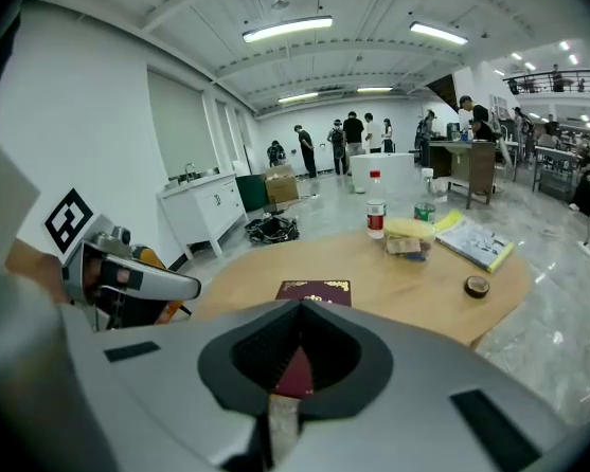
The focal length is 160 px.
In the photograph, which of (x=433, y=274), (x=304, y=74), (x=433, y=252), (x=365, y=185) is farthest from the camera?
(x=304, y=74)

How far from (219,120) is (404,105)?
19.413 feet

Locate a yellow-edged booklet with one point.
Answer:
(477,242)

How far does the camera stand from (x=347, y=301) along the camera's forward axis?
277mm

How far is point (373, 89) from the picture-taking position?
3296mm

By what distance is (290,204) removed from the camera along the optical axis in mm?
2712

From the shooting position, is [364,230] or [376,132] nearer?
[364,230]

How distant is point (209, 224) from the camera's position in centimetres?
151.1

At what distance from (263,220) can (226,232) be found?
71.8cm

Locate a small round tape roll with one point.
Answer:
(477, 287)

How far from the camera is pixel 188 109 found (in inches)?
73.51

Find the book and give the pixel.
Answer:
(314,293)

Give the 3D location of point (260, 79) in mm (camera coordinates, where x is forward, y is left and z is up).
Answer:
(2734, 889, 3682)

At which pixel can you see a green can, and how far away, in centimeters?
[423,213], 36.4 centimeters

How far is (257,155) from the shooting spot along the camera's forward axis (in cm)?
464.1

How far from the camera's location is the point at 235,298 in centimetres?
40.6

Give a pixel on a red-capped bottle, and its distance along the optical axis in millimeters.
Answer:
[374, 219], 470 millimeters

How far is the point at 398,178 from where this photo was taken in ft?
7.01

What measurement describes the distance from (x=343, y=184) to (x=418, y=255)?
124.85 inches

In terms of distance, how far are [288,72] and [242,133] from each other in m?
2.08

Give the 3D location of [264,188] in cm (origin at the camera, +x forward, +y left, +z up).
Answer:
(282.3, 57.2, 86.2)

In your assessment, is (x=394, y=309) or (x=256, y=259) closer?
(x=394, y=309)
